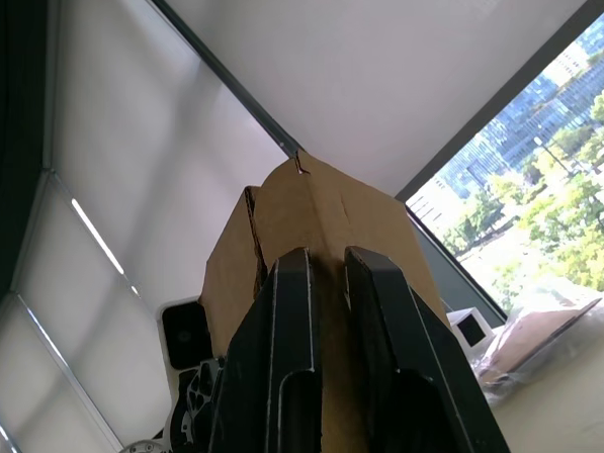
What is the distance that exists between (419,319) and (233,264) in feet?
0.312

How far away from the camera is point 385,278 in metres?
0.079

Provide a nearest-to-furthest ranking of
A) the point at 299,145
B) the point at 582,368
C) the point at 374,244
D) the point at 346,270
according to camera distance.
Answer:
the point at 346,270 < the point at 374,244 < the point at 582,368 < the point at 299,145

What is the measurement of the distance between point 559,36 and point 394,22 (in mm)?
319

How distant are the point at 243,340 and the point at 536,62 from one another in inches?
34.34

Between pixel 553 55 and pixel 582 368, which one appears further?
pixel 553 55

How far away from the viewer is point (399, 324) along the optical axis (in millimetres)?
68

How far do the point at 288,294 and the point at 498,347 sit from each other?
52.6cm

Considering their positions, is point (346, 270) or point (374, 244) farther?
point (374, 244)

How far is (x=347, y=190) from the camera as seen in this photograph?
0.429 feet

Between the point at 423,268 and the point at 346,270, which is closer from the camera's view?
the point at 346,270

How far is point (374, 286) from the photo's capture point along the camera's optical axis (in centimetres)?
7.6

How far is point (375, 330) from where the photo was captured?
0.233ft

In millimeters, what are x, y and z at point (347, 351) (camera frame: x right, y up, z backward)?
(10, -28, -87)

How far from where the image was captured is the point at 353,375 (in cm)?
8.3

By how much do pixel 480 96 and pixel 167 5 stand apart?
3.373 feet

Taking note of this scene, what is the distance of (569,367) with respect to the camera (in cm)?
42.5

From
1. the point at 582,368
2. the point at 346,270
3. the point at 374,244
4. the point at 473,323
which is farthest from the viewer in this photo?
the point at 473,323

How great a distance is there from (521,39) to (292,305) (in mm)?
862

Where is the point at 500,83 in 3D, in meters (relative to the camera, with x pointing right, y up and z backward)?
(0.395, 0.285, -0.779)

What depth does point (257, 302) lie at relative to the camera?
3.02 inches

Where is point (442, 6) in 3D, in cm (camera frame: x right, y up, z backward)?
(28.2, 44.2, -78.7)

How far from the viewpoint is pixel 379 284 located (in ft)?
0.252
